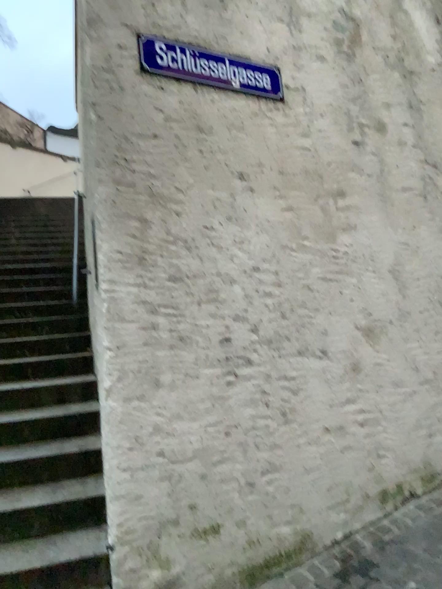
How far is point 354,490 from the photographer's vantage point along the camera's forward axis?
266cm

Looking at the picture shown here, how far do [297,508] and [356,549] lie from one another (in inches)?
15.5

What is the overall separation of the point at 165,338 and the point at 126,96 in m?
1.18

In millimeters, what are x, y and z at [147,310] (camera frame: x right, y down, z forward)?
(-334, 104, 2252)

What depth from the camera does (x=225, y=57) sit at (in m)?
2.77

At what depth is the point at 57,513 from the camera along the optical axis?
2607mm

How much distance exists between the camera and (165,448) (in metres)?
2.17

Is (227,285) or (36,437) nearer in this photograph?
(227,285)

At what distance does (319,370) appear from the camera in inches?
106

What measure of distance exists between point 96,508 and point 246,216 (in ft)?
5.85

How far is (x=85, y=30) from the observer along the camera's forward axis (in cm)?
249

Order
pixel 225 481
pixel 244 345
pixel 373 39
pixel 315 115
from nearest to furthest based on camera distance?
1. pixel 225 481
2. pixel 244 345
3. pixel 315 115
4. pixel 373 39

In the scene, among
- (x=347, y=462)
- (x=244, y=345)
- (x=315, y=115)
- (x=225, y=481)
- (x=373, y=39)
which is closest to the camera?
(x=225, y=481)

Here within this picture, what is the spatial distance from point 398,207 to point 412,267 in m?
0.41

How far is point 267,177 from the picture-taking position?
2758 mm

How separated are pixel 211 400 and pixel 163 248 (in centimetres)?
76

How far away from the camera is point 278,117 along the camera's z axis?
9.48 ft

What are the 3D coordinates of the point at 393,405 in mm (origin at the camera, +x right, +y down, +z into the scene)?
(1043, 702, 2941)

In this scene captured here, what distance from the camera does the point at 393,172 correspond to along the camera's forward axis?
3334 mm

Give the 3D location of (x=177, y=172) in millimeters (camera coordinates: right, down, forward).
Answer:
(-216, -583, 2471)

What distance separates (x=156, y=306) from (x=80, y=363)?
1835 millimetres

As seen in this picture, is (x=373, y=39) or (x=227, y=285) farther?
(x=373, y=39)

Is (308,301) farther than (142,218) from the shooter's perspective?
Yes
